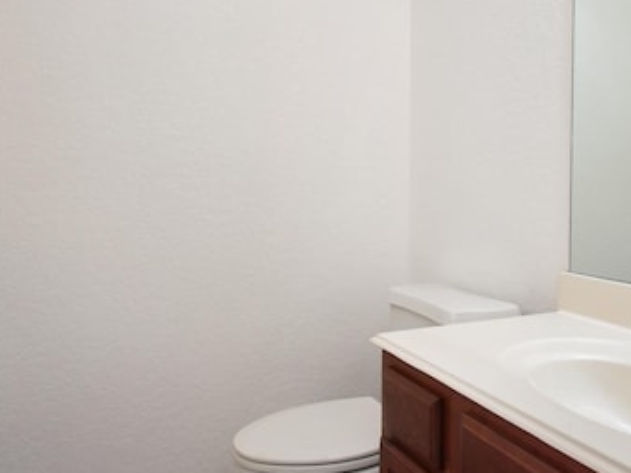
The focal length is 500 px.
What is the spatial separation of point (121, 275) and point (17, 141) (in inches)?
18.1

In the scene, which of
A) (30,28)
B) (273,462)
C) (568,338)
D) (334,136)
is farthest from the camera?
(334,136)

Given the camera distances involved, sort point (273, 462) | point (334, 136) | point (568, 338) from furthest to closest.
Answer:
point (334, 136) > point (273, 462) > point (568, 338)

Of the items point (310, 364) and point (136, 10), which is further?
point (310, 364)

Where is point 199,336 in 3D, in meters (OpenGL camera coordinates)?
(-0.35, -0.30, -1.65)

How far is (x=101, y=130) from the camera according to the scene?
150 centimetres

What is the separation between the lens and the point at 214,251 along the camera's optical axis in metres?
1.64

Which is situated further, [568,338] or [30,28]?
[30,28]

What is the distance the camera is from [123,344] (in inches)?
62.4

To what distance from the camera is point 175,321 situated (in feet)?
5.33

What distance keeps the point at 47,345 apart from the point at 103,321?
0.48 feet

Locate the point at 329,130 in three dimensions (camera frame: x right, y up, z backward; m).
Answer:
(0.06, 0.38, -1.73)

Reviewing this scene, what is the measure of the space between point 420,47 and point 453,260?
0.79 metres

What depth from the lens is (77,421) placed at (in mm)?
1565

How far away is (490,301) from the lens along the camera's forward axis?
4.54ft

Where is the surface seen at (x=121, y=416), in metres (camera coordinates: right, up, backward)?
(-0.56, -0.52, -1.60)

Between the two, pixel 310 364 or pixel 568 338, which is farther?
pixel 310 364

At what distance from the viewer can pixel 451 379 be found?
0.79m

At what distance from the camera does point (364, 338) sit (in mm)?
1844

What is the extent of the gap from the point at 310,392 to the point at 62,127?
3.75 ft

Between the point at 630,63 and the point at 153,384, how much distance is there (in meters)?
1.58

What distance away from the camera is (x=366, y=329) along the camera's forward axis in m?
1.84

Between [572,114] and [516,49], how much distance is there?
284mm
